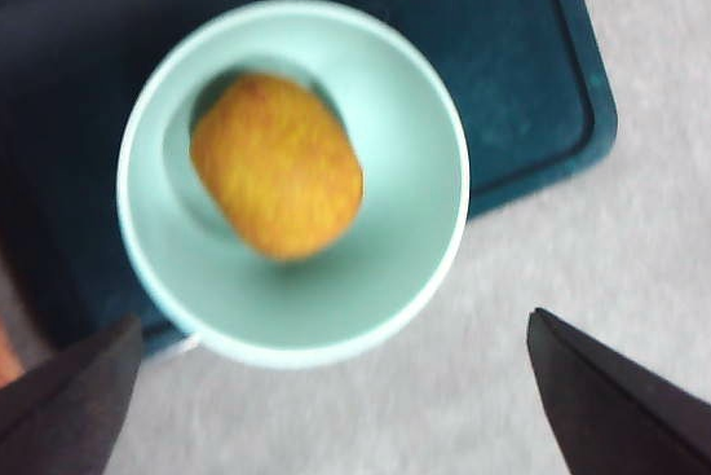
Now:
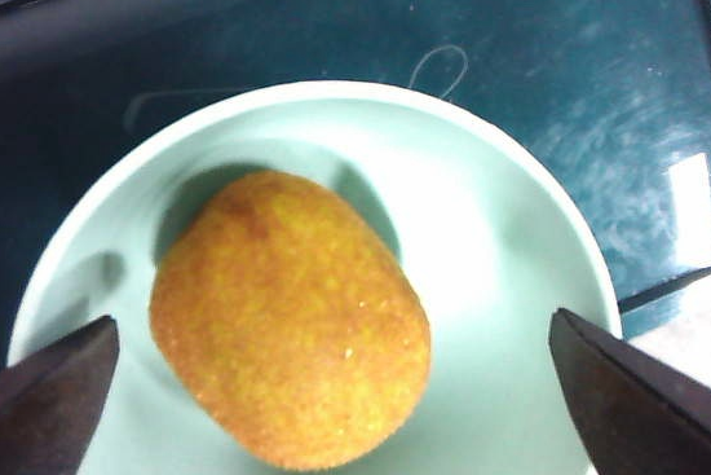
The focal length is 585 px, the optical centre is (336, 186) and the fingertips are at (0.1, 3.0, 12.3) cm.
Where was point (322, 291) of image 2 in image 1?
[296, 134]
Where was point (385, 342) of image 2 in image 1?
[334, 169]
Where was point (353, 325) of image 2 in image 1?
[315, 156]
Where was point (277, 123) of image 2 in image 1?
[268, 37]
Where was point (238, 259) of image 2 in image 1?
[247, 113]
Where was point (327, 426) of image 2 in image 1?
[299, 218]
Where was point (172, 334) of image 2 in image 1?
[208, 158]
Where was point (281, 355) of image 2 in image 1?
[272, 170]
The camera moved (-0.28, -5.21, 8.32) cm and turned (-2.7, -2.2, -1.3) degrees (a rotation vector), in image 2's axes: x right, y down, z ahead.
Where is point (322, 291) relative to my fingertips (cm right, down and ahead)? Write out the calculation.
In image 1: (296, 134)
Lens distortion: small
Without the rotation = (296, 134) rotated by (2.7, 2.2, 1.3) degrees = (320, 106)
Parallax in y = 106 - 291 = -185 px
Pixels from centre = 106 - 186 = -80 px
Depth = (focal length × move down - pixels from centre × move ahead) / parallax = (585 × (-5.21) - (-80) × 8.32) / (-185) = (-3047.85 - (-665.6)) / (-185) = -2382.25 / (-185) = 12.9 cm
Right of the camera = (x - centre x) × depth / focal length = (322 - 336) × 12.9 / 585 = -0.3 cm
Down from the camera = (y - centre y) × depth / focal length = (291 - 186) × 12.9 / 585 = 2.3 cm
Offset = (right, down, depth) - fingertips = (-0.3, 2.3, 12.9) - (0.1, 3.0, 12.3) = (-0.4, -0.7, 0.6) cm
Between the fingers? maybe
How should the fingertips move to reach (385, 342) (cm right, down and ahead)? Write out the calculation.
In image 1: (334, 169)
Lens distortion: small
Without the rotation = (334, 169) rotated by (2.7, 2.2, 1.3) degrees = (357, 142)
Parallax in y = 142 - 342 = -200 px
Pixels from centre = 142 - 186 = -44 px
Depth = (focal length × move down - pixels from centre × move ahead) / parallax = (585 × (-5.21) - (-44) × 8.32) / (-200) = (-3047.85 - (-366.08)) / (-200) = -2681.77 / (-200) = 13.4 cm
Right of the camera = (x - centre x) × depth / focal length = (385 - 336) × 13.4 / 585 = 1.1 cm
Down from the camera = (y - centre y) × depth / focal length = (342 - 186) × 13.4 / 585 = 3.6 cm
Offset = (right, down, depth) - fingertips = (1.1, 3.6, 13.4) - (0.1, 3.0, 12.3) = (1.0, 0.6, 1.1) cm
Between the fingers? maybe
